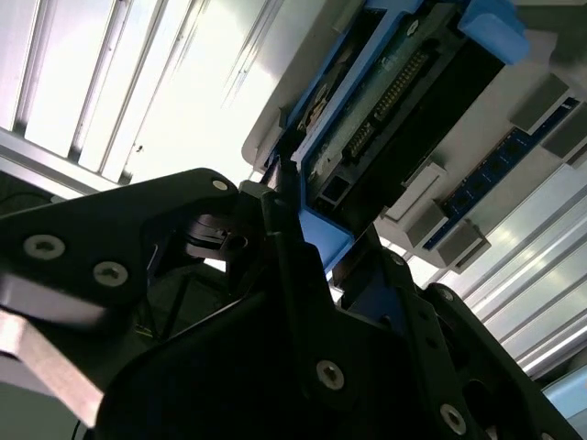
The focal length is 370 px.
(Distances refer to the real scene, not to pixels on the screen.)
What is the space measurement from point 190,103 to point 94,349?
223 mm

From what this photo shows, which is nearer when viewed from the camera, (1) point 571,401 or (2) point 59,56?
(2) point 59,56

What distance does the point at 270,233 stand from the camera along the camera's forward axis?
3.95 inches

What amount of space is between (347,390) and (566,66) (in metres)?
0.118

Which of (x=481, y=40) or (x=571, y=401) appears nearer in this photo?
(x=481, y=40)

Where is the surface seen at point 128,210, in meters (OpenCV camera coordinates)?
(-0.037, -0.002, 0.081)

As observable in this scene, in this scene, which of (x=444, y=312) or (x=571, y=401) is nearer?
(x=444, y=312)

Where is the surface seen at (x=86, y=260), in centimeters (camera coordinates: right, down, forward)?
(-3.7, 0.8, 6.5)

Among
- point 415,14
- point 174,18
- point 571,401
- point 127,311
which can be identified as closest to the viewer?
point 127,311

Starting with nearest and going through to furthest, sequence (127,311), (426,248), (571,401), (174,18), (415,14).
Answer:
(127,311), (415,14), (174,18), (426,248), (571,401)

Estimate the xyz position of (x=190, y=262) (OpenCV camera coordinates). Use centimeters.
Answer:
(-2.9, 1.3, 10.5)

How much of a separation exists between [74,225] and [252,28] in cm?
20.2

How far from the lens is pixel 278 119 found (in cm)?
24.6

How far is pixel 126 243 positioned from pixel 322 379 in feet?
0.150

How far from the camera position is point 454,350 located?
0.101 m

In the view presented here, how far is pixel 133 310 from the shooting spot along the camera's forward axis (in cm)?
6.4

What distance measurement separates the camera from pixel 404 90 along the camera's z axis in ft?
0.335

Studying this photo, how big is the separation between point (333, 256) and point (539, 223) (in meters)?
0.269

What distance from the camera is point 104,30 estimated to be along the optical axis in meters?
0.231

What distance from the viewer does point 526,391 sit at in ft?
0.283

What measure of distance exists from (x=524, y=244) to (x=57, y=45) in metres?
0.392

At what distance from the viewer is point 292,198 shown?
0.398 feet

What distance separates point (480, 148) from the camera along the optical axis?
0.264m
